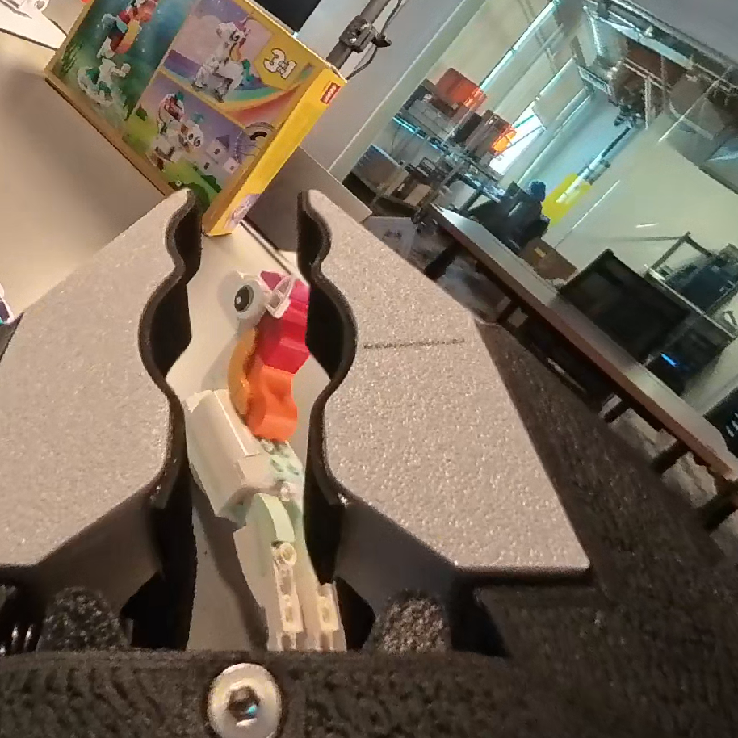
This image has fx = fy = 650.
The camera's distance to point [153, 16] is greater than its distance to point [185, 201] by 29.2 cm.
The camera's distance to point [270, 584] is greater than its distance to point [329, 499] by 13.2 cm.
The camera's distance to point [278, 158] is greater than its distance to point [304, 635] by 22.6 cm.
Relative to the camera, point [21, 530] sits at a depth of 6.5 cm.
